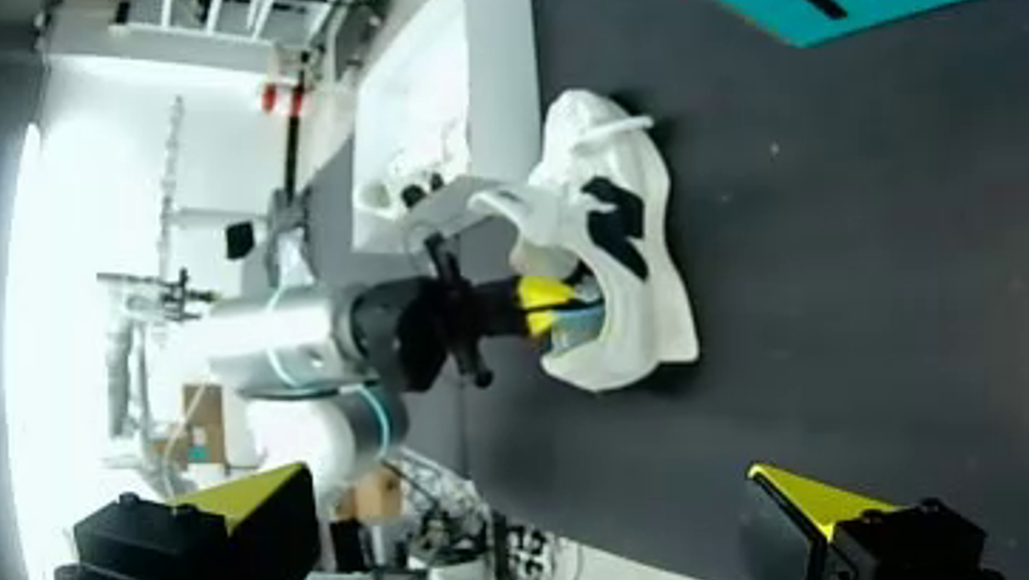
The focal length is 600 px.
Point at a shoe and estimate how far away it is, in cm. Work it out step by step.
Location: (589, 206)
Opposite edges: (516, 269), (667, 212)
Size in pixels = √((667 − 516)² + (269 − 212)²) = 161 px
Physical size ≈ 14.0 cm
Distance = focal length × physical size ÷ size in pixels = 600 × 14.0 ÷ 161 = 52.2 cm
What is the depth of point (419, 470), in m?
2.480
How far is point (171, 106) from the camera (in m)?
4.391
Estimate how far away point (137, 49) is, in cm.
420.1
